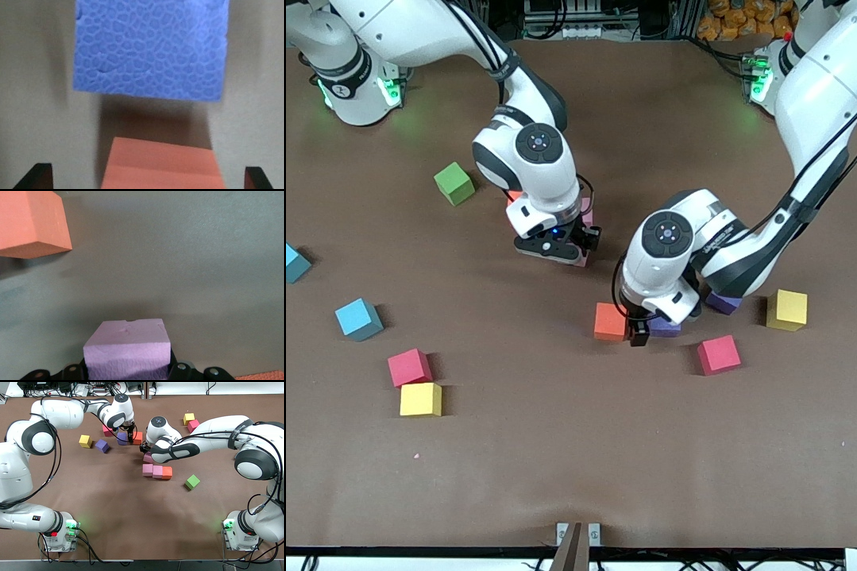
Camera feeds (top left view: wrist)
Tell me how far the end effector's fingertips are from the purple block near (151, 19).
A) 8.7cm B) 4.4cm C) 1.1cm D) 2.3cm
=> A
